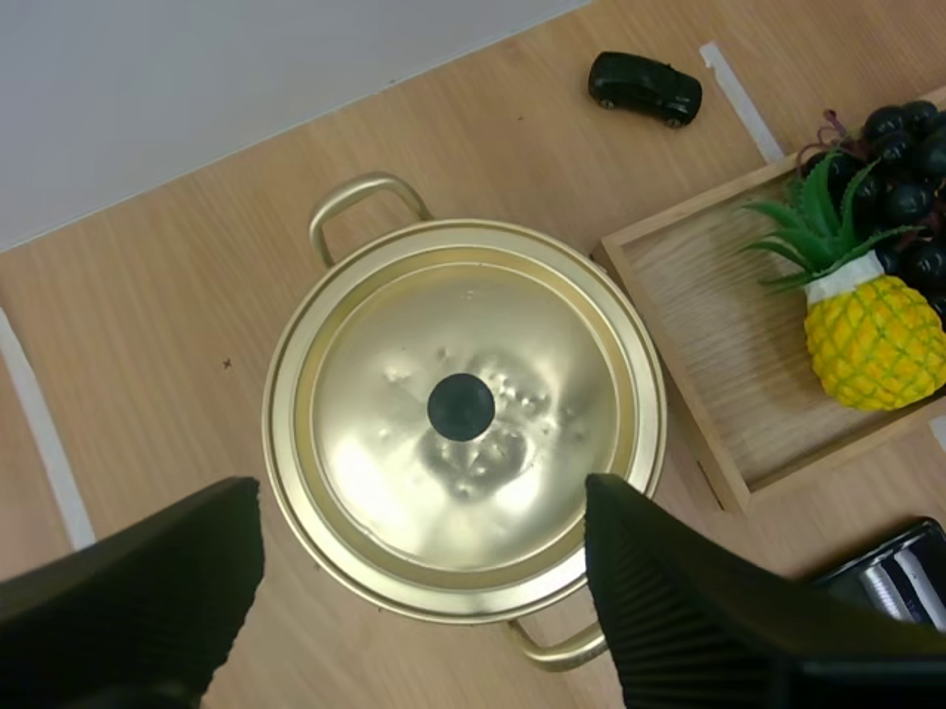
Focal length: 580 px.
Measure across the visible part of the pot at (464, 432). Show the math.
Actual size ~ 17.2 cm
Edge pixels: (402, 613), (522, 228)
Apparent size = sqrt((522 - 402)**2 + (613 - 228)**2) = 403 px
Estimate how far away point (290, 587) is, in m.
0.305
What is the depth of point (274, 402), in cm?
24.8
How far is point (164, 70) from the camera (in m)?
0.270
